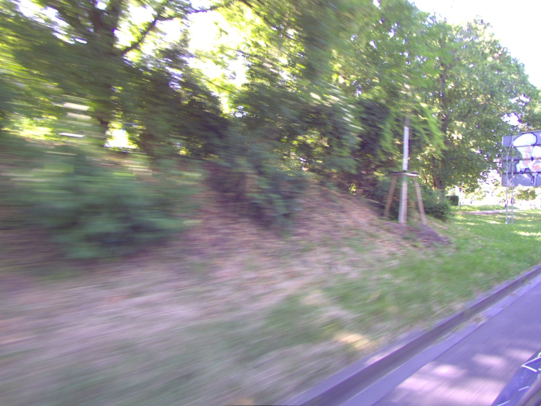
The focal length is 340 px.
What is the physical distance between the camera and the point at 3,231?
345 centimetres

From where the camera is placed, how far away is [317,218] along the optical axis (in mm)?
6339

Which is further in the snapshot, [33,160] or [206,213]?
[206,213]

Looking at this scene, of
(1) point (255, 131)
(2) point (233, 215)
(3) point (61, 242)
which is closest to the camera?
(3) point (61, 242)

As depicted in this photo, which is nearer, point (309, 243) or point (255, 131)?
point (309, 243)

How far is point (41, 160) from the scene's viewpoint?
3.24 metres

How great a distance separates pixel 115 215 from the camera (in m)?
3.43

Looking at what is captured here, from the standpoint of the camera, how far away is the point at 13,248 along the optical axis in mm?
3277

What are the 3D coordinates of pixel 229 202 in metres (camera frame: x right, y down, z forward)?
(-0.71, -0.01, 5.69)

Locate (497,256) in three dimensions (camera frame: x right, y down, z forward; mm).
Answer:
(4519, 1027, 6798)

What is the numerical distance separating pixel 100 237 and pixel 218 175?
9.62 feet

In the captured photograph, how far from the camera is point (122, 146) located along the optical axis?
676 cm

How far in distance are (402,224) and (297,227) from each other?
330 centimetres

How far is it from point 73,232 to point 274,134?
5.22m

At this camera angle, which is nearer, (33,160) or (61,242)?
(33,160)

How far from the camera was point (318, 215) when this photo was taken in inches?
254

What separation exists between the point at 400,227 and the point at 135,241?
5957 mm

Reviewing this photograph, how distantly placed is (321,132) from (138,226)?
585 cm

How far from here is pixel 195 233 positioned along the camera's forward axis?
4.78 m

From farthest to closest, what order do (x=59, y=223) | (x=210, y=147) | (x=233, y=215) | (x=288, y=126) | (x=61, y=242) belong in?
(x=288, y=126), (x=210, y=147), (x=233, y=215), (x=61, y=242), (x=59, y=223)

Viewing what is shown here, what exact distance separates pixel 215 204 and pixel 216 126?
2.65 meters

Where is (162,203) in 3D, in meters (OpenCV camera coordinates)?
(-1.37, 0.01, 4.20)

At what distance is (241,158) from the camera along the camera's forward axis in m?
5.77
